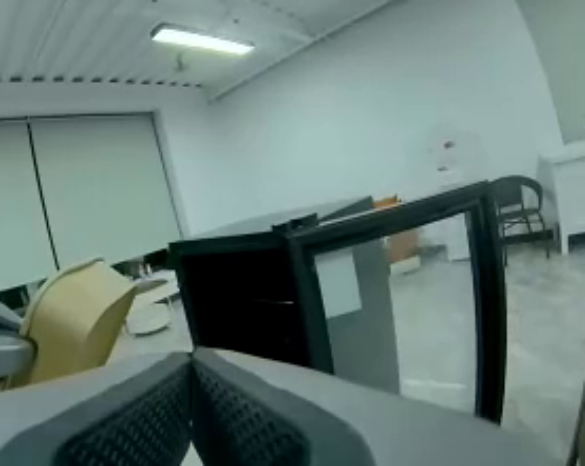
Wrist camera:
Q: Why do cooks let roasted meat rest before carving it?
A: So it keeps more of its juices
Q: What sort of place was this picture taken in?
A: An indoor room with white walls
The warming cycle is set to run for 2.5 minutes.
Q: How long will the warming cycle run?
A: It will run for 2.5 minutes.
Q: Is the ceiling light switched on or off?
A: The ceiling light is switched on.
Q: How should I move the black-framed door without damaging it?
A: Swing it gently by its frame
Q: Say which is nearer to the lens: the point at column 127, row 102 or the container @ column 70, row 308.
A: The container @ column 70, row 308.
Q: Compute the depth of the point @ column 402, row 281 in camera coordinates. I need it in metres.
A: 0.57 meters.
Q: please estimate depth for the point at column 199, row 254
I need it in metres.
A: 0.71 meters.
